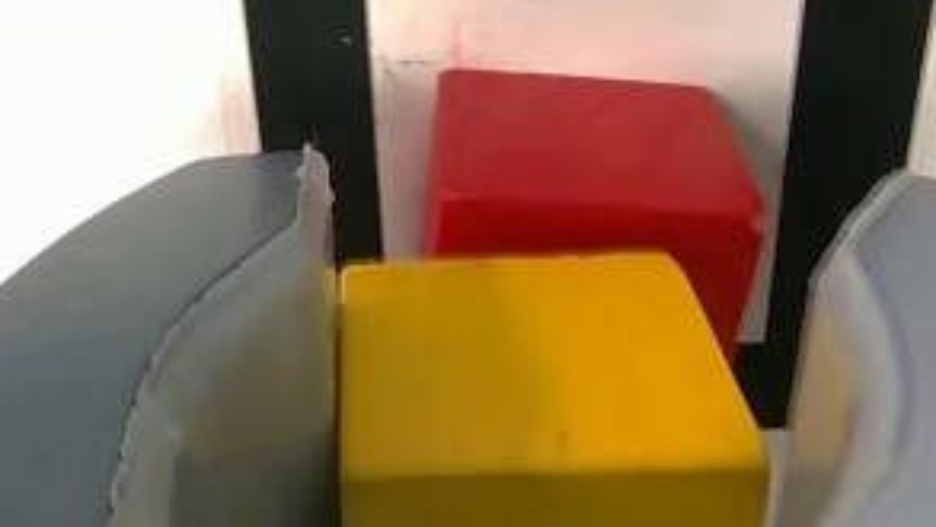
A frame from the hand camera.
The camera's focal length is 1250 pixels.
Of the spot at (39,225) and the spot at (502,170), the spot at (39,225) is lower.
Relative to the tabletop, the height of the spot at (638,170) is 3 cm.
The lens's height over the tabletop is 17 cm.
